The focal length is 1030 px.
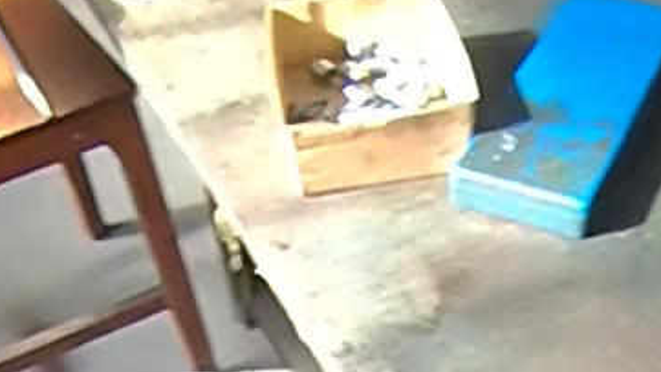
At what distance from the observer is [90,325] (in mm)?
1177

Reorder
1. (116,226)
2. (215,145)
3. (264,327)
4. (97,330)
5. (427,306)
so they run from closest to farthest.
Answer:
(427,306)
(215,145)
(97,330)
(264,327)
(116,226)

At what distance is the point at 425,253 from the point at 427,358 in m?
0.080

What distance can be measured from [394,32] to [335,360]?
0.292 m

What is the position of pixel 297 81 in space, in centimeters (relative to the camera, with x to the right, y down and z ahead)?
(-2.4, -7.7, 76.8)

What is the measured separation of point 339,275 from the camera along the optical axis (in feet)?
1.992

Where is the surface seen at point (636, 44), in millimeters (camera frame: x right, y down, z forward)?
(215, -100, 714)

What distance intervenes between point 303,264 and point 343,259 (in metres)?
0.025

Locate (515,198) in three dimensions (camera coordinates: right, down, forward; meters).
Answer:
(0.111, 0.008, 0.609)

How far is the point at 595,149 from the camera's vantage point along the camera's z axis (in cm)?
63.0

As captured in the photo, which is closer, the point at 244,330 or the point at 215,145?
the point at 215,145

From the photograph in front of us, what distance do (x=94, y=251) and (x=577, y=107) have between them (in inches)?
43.98

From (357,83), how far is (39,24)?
437mm

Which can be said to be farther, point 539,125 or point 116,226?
point 116,226

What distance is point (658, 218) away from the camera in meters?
0.613

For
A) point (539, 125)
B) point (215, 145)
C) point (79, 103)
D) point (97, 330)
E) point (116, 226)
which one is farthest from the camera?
point (116, 226)

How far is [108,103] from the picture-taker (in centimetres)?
104.9

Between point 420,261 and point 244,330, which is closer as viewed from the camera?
point 420,261

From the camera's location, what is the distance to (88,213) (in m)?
1.577

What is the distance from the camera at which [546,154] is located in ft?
2.060

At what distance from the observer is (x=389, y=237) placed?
2.055 feet

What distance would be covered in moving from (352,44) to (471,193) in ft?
0.633

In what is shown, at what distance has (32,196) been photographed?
148.8 cm
